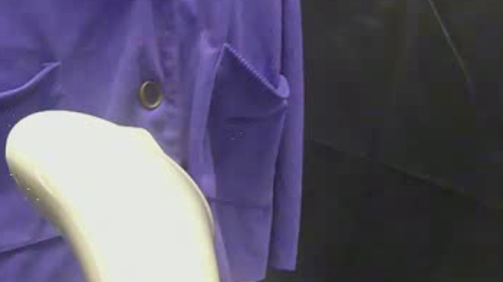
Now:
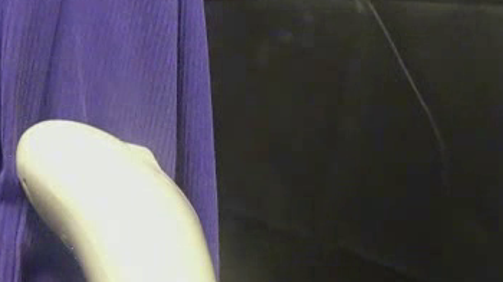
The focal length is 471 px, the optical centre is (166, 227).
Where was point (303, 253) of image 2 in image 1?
[366, 173]
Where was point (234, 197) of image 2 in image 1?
[314, 129]
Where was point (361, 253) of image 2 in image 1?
[410, 172]
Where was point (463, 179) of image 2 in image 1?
[486, 113]
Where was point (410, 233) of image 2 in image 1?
[447, 155]
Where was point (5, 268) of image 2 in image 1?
[203, 64]
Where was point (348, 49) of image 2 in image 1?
[403, 16]
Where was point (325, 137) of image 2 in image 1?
[385, 81]
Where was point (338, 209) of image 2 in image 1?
[393, 136]
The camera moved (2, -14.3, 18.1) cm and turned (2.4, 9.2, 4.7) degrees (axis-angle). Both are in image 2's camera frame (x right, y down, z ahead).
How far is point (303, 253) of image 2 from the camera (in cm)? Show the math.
In image 1: (366, 173)
Lens distortion: too large to triangulate
Estimated depth ≈ 65.1 cm
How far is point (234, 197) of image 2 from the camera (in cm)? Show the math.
In image 1: (314, 129)
Lens distortion: too large to triangulate
Estimated depth ≈ 71.6 cm
